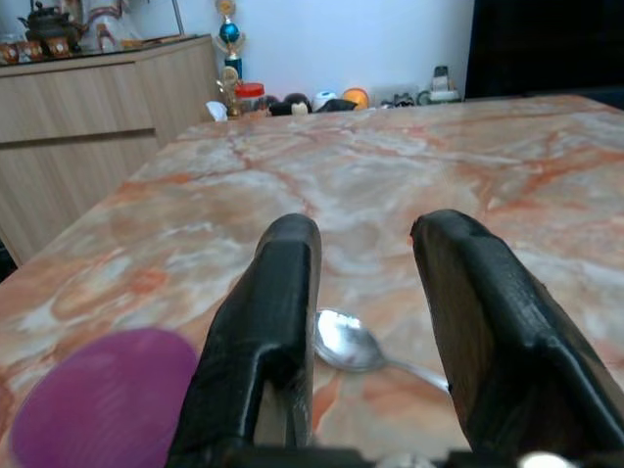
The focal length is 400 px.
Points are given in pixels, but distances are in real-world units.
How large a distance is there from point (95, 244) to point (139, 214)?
0.245 feet

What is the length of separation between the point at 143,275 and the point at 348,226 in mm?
219

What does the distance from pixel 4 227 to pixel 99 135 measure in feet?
1.52

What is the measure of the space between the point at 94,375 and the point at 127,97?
0.89 metres

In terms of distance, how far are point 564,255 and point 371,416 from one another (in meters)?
0.25

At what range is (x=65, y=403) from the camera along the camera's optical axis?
180 millimetres

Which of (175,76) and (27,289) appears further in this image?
(175,76)

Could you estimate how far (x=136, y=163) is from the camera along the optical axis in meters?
1.01

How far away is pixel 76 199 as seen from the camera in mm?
1077

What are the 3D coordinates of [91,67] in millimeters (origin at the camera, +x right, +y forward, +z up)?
(-503, 888, 381)

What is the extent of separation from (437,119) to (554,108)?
0.837 ft

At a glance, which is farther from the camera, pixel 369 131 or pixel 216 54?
pixel 216 54

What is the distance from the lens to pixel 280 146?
2.397 ft

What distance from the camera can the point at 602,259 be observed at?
1.138ft

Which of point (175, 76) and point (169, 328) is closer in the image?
point (169, 328)

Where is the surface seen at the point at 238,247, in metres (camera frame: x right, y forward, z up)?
(-0.079, 0.420, -0.014)

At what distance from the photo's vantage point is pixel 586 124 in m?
0.69

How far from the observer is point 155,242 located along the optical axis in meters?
0.45

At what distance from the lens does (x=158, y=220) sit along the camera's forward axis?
49.8 cm

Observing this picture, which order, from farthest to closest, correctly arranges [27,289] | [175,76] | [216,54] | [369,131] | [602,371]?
[216,54] > [175,76] > [369,131] > [27,289] > [602,371]

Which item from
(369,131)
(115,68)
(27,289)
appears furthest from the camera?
(115,68)

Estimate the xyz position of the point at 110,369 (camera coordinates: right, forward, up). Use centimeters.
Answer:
(-10.0, 19.4, -6.7)

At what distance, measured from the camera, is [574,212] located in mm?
422
